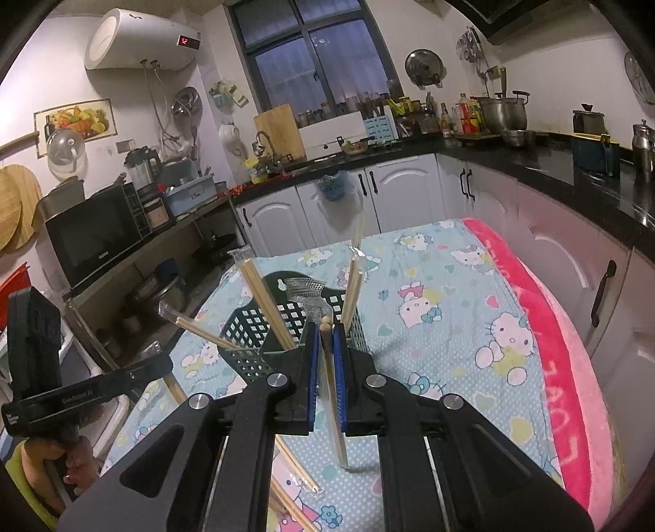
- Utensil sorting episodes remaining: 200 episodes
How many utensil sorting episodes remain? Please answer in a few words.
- 200 episodes remain.
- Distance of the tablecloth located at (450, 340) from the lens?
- Around 1.0 ft
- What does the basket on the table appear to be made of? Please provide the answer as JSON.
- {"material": "plastic"}
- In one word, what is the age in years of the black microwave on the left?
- Unknown
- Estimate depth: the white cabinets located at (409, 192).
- Around 4.2 ft
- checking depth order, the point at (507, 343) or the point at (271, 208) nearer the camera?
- The point at (507, 343)
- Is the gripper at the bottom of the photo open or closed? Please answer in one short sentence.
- The gripper is open.
